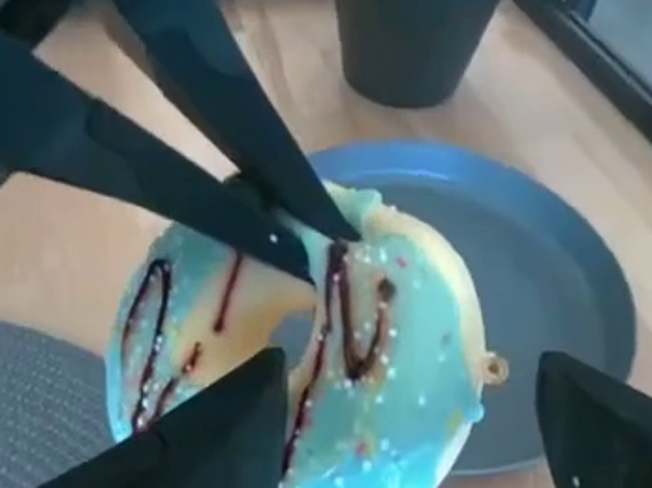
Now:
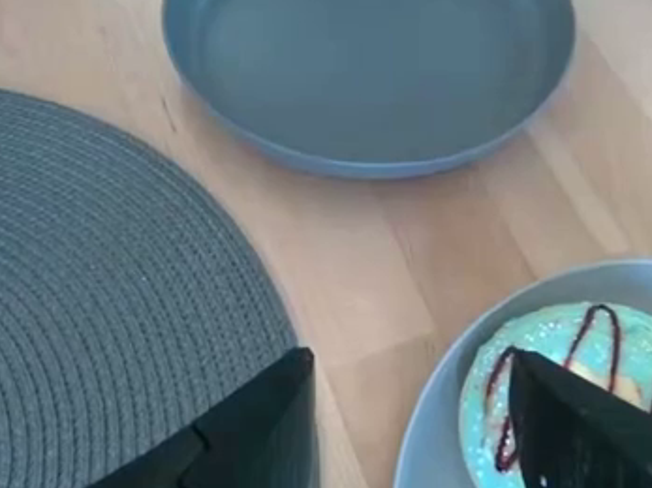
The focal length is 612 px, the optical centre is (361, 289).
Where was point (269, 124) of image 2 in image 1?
hidden
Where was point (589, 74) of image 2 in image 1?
[647, 361]
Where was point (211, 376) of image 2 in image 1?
out of view
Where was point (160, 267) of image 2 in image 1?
out of view
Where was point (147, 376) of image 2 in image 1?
out of view
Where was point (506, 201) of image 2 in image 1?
out of view
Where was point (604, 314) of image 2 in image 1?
out of view
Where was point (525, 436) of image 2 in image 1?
on the gripper
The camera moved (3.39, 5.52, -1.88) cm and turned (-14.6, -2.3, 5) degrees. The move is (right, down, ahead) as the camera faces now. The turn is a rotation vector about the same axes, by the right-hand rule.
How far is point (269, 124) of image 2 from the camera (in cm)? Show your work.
In image 1: hidden, so can't triangulate
Depth by eye ≈ 27.4 cm
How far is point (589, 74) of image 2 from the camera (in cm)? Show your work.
In image 1: (647, 361)
Lens distortion: small
Corrected for the turn = (647, 361) rotated by (14.6, 2.3, -5) degrees = (678, 177)
Disparity in y = 177 - 74 = 103 px
Pixels from centre = 177 - 289 = -112 px
Depth = (focal length · move down - pixels from centre · move ahead) / disparity = (612 · 5.52 - (-112) · (-1.88)) / 103 = (3378.24 - 210.56) / 103 = 3167.68 / 103 = 30.8 cm
